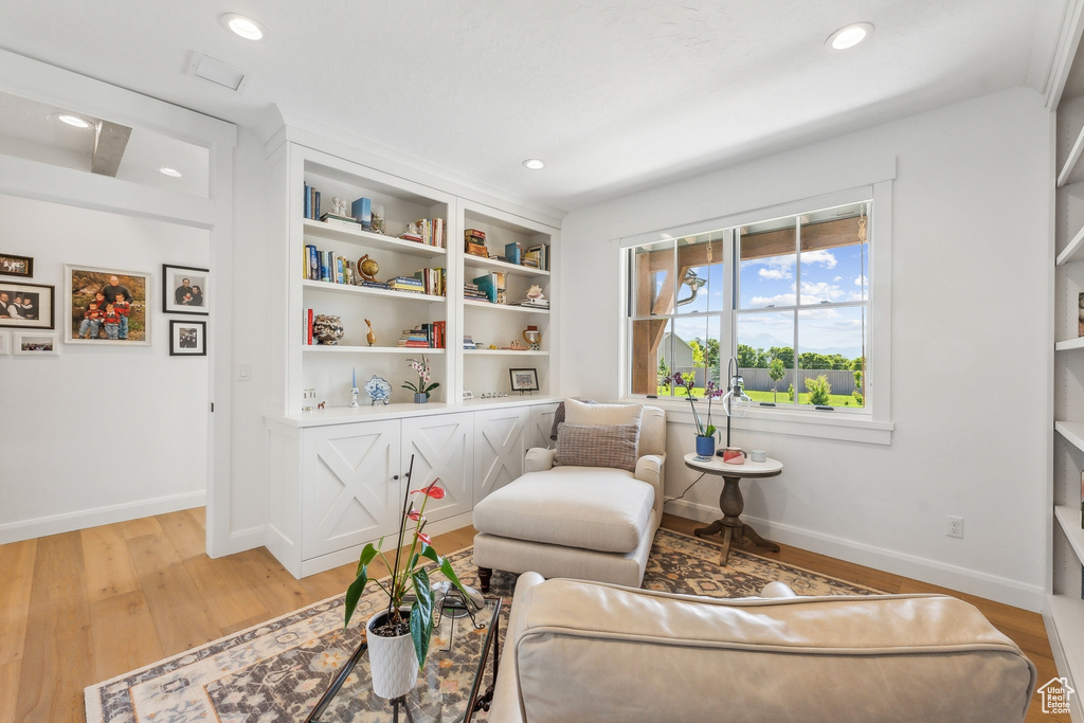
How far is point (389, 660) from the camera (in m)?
1.093
